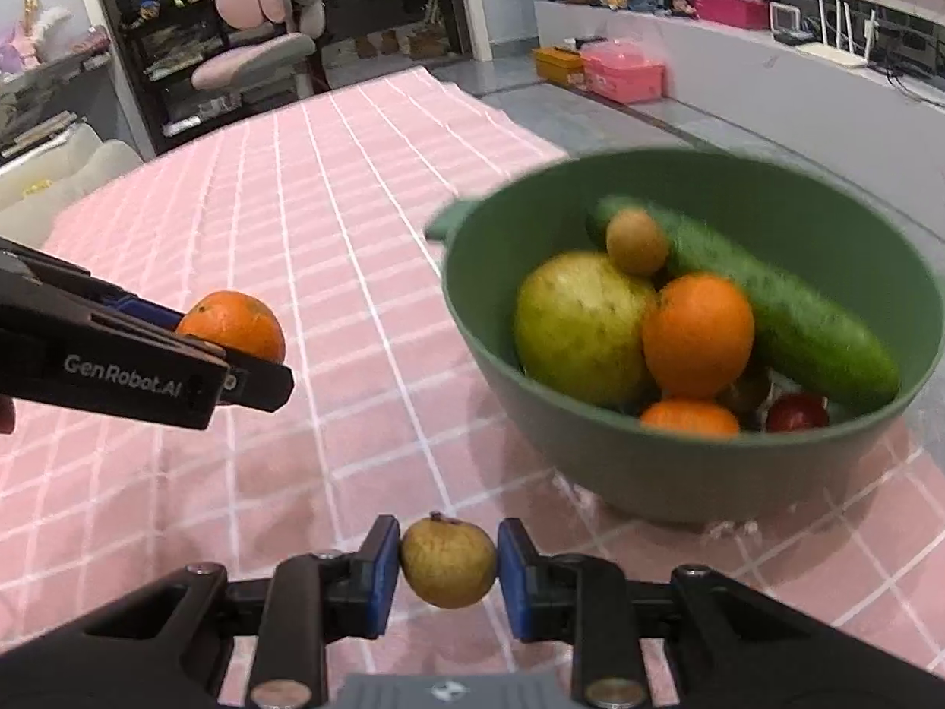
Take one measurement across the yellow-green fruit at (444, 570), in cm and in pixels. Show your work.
True span ≈ 2.3 cm
Edge pixels: (433, 605), (461, 521)
Span in pixels = √((461 - 433)² + (605 - 521)²) = 89 px
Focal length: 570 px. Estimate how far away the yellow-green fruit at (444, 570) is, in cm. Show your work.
Distance = focal length × true span / span in pixels = 570 × 2.3 / 89 = 14.7 cm
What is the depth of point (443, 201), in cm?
43.5
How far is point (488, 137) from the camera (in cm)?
53.4
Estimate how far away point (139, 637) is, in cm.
7.2
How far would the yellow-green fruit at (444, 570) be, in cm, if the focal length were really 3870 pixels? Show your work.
Distance = focal length × true span / span in pixels = 3870 × 2.3 / 89 = 100.0 cm
